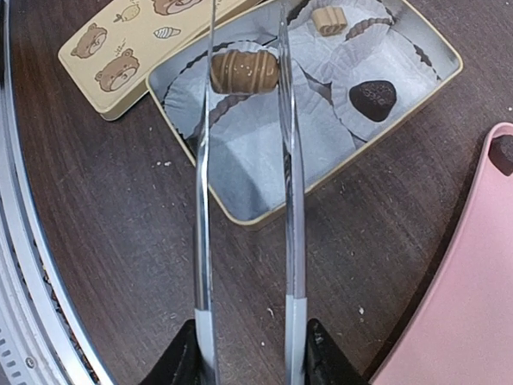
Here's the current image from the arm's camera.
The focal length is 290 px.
> Does the right half of the photo contain less or more of the lid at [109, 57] than the left half?
Less.
> If the lid were pushed to the right in the image, would it end up nearer the photo's centre?
Yes.
